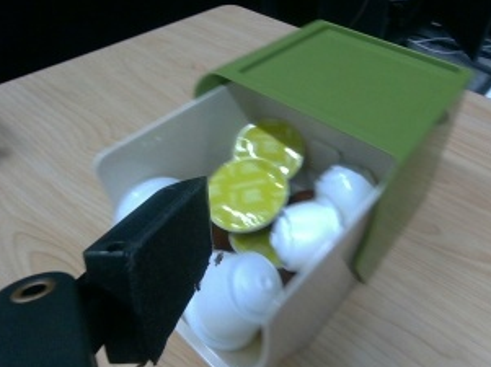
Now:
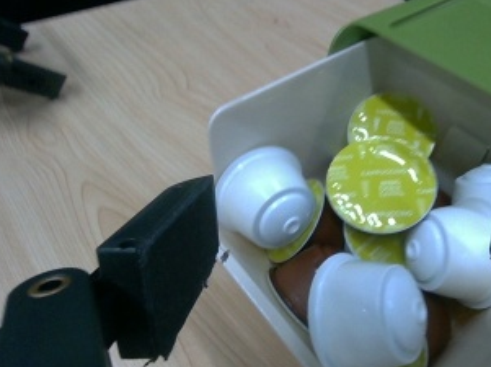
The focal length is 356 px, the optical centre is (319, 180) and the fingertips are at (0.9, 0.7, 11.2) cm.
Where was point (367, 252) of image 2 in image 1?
[248, 249]
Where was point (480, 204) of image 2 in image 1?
[323, 197]
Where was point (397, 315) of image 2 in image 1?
[243, 288]
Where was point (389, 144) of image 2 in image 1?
[253, 162]
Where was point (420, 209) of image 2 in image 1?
[274, 208]
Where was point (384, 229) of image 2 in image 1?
[247, 227]
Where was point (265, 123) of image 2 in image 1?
[153, 158]
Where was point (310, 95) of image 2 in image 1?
[189, 132]
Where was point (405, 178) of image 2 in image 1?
[262, 186]
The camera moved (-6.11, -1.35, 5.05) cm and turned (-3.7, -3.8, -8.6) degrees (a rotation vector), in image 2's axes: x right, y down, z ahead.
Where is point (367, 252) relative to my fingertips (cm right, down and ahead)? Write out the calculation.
In image 1: (248, 249)
Lens distortion: small
With the camera's turn undone = (248, 249) rotated by (3.7, 3.8, 8.6) degrees = (265, 215)
Shift in x = 265 - 367 = -102 px
Pixels from centre = 265 - 319 = -54 px
Depth = (focal length * move right - pixels from centre * move ahead) / shift = (356 * (-6.11) - (-54) * 5.05) / (-102) = (-2175.16 - (-272.7)) / (-102) = -1902.46 / (-102) = 18.7 cm
Right of the camera = (x - centre x) * depth / focal length = (367 - 319) * 18.7 / 356 = 2.5 cm
Down from the camera = (y - centre y) * depth / focal length = (252 - 180) * 18.7 / 356 = 3.8 cm
Offset = (right, down, depth) - fingertips = (2.5, 3.8, 18.7) - (0.9, 0.7, 11.2) = (1.6, 3.1, 7.5) cm
Between the fingers? no
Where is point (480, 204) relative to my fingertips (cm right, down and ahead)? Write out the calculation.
In image 1: (323, 197)
Lens distortion: small
With the camera's turn undone = (323, 197) rotated by (3.7, 3.8, 8.6) degrees = (346, 176)
Shift in x = 346 - 480 = -134 px
Pixels from centre = 346 - 319 = 27 px
Depth = (focal length * move right - pixels from centre * move ahead) / shift = (356 * (-6.11) - 27 * 5.05) / (-134) = (-2175.16 - 136.35) / (-134) = -2311.51 / (-134) = 17.3 cm
Right of the camera = (x - centre x) * depth / focal length = (480 - 319) * 17.3 / 356 = 7.8 cm
Down from the camera = (y - centre y) * depth / focal length = (204 - 180) * 17.3 / 356 = 1.2 cm
Offset = (right, down, depth) - fingertips = (7.8, 1.2, 17.3) - (0.9, 0.7, 11.2) = (6.9, 0.5, 6.1) cm
Between the fingers? no
